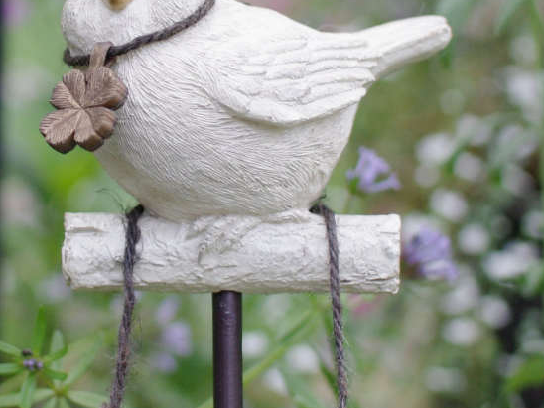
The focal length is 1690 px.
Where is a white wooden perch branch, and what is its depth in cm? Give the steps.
Pixel: (233, 254)
Edges: (62, 252), (398, 254)
Size in pixels = sqrt((398 - 62)^2 + (254 - 252)^2) = 336 px
Actual size: about 13.1 cm
Depth = focal length * actual size / size in pixels = 1690 * 13.1 / 336 = 65.9 cm
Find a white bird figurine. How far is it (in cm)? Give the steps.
Pixel: (209, 84)
Edges: (67, 52), (352, 116)
Size in pixels = sqrt((352 - 67)^2 + (116 - 52)^2) = 292 px
Actual size: about 11.1 cm
Depth = focal length * actual size / size in pixels = 1690 * 11.1 / 292 = 64.2 cm
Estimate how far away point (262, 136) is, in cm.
63.9
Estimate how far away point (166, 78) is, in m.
0.629
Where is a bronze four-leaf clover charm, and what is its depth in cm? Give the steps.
Pixel: (84, 105)
Edges: (60, 152), (110, 46)
Size in pixels = sqrt((110 - 60)^2 + (152 - 46)^2) = 117 px
Actual size: about 4.3 cm
Depth = focal length * actual size / size in pixels = 1690 * 4.3 / 117 = 62.1 cm
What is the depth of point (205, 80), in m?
0.629
